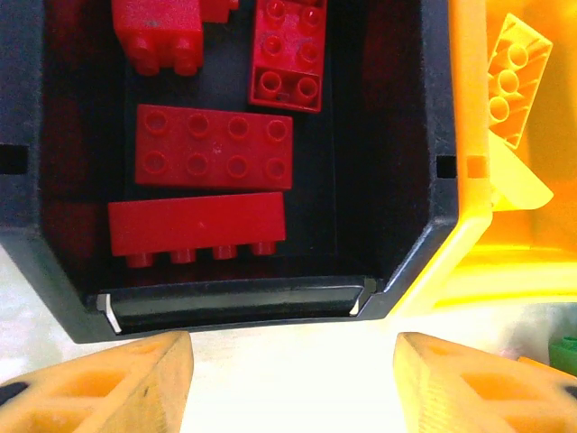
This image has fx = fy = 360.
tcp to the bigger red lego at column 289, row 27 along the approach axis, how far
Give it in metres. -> Approx. 0.107 m.
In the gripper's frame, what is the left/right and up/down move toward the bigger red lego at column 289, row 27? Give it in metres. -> Go 0.003 m left and 0.069 m up.
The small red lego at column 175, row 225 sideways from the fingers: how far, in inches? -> Maybe 1.7 in left.
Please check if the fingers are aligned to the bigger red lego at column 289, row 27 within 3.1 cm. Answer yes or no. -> no
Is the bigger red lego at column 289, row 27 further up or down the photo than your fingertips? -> In the photo, the bigger red lego at column 289, row 27 appears further up.
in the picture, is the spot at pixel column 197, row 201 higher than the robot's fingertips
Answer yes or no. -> Yes.
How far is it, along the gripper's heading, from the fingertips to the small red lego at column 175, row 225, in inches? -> 1.7 in or so.
